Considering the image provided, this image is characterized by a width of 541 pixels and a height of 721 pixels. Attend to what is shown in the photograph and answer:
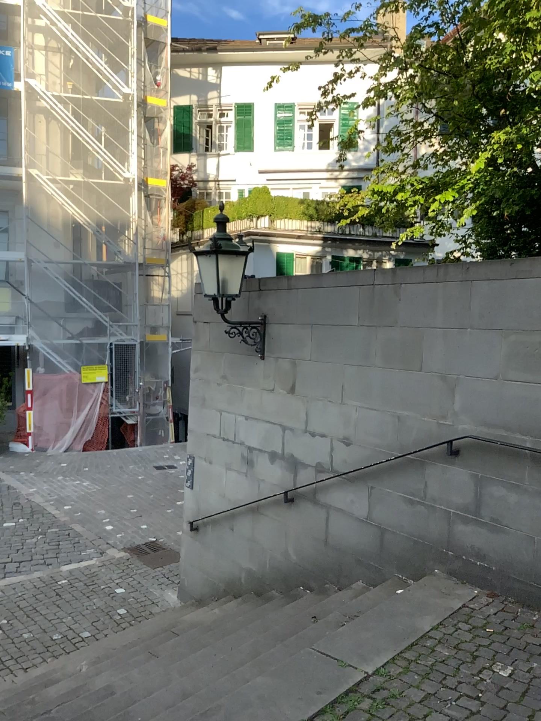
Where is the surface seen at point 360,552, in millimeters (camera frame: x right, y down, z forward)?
(672, 1467, 4445)

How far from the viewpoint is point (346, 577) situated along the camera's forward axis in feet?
14.7

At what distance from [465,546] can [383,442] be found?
911mm

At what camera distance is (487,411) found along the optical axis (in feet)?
12.2

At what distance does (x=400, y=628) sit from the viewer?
3.30 meters

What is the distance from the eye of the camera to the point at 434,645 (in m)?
3.11

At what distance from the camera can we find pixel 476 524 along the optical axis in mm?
3734

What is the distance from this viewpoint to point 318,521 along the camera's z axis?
15.6 feet

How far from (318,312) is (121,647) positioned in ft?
9.51

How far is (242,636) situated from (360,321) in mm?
2327

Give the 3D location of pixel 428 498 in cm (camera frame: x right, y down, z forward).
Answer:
(106, 97, 403)

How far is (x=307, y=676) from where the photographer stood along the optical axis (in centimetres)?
286

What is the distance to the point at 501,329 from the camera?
3637mm

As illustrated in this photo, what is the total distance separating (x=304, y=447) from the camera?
5.00 meters

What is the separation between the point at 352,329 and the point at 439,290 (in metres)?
0.83

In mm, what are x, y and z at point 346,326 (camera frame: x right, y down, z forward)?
(599, -201, 4688)
